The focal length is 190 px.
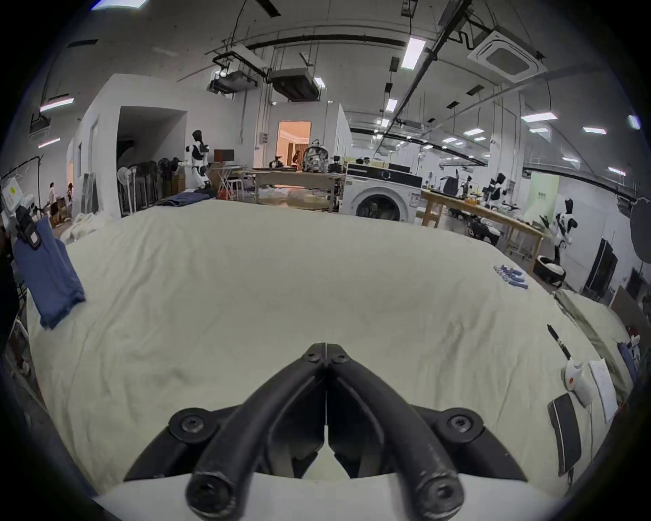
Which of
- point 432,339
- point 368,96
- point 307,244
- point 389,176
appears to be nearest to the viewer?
point 432,339

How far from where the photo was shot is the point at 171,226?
572 millimetres

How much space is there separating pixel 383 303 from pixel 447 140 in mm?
9517

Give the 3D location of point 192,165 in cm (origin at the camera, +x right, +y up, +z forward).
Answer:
(-260.0, 186.7, 288.7)

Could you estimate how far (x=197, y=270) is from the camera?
369 millimetres

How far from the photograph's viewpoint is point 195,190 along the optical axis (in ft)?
10.026

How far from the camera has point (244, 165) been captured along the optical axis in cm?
529.3

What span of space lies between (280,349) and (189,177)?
5553mm

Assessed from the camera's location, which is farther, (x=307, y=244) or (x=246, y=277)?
(x=307, y=244)

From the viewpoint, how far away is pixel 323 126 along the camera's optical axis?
5301 mm

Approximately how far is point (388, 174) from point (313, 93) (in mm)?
5559

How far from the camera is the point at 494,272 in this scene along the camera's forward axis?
1.704 ft

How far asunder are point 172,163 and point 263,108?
3.573m

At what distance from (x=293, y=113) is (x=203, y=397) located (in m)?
7.220

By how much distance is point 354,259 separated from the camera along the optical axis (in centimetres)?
49.5

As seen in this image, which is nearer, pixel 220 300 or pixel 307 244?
pixel 220 300

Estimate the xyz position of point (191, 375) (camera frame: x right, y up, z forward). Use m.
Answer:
(-0.166, -0.142, 0.173)

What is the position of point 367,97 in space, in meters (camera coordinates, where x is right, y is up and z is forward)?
(1.826, 7.030, 6.249)

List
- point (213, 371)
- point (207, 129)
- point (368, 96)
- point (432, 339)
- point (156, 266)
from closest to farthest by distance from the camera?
1. point (213, 371)
2. point (432, 339)
3. point (156, 266)
4. point (207, 129)
5. point (368, 96)

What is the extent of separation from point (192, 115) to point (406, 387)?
6.067 meters

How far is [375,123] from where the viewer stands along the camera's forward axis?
22.456ft

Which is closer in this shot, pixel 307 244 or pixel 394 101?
pixel 307 244

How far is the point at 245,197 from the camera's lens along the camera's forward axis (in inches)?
168.10
